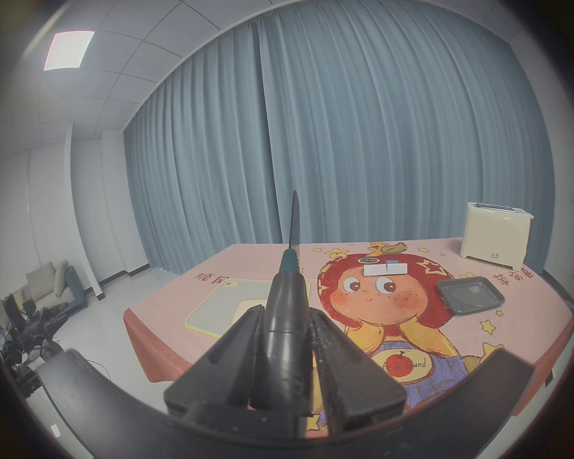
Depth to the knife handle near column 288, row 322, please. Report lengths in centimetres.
roughly 6.5 centimetres
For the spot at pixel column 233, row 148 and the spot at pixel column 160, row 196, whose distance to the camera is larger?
the spot at pixel column 160, row 196
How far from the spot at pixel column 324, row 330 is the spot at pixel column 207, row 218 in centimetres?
roughly 168.8 centimetres
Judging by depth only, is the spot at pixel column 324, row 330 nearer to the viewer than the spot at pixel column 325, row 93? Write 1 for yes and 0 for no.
1
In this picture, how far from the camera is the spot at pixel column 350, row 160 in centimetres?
roughly 93.7 centimetres
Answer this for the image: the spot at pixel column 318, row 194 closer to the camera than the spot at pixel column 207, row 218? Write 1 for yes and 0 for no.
1
